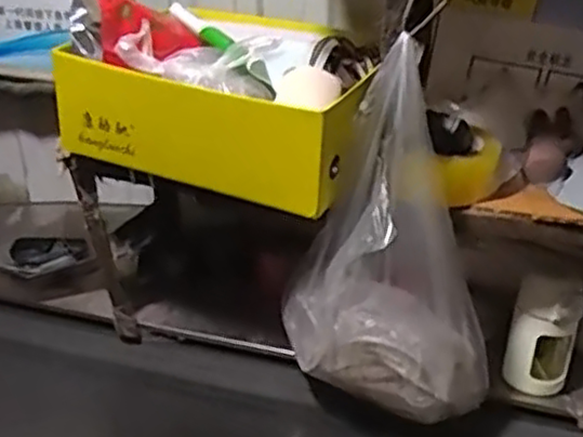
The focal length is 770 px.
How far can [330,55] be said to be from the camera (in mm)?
940

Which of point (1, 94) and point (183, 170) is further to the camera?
point (1, 94)

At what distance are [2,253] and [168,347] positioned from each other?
13.21 inches

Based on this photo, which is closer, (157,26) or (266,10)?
(157,26)

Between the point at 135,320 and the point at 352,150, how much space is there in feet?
1.40

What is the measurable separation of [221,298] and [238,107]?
20.27 inches

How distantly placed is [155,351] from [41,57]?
48.5 centimetres

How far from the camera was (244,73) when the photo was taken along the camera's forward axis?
885 millimetres

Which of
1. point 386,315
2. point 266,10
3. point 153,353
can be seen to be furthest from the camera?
point 266,10

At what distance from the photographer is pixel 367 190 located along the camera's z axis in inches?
31.28

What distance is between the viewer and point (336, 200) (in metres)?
0.82

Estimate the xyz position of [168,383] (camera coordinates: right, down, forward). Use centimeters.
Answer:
(-15.3, 20.5, 94.9)

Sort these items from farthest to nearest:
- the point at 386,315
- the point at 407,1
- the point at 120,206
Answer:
the point at 120,206
the point at 386,315
the point at 407,1

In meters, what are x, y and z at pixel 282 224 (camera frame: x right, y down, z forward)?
(-0.013, 0.009, 1.125)

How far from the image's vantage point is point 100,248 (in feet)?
3.40

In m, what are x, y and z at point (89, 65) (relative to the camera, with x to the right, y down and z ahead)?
(-0.219, -0.165, 0.831)

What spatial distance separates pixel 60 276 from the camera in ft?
3.82

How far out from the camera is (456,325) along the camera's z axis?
0.83 meters

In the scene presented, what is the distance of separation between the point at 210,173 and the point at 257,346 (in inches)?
12.35

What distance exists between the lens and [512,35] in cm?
99.9

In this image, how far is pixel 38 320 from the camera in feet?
3.63

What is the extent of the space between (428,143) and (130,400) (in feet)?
1.52

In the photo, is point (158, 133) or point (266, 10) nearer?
point (158, 133)
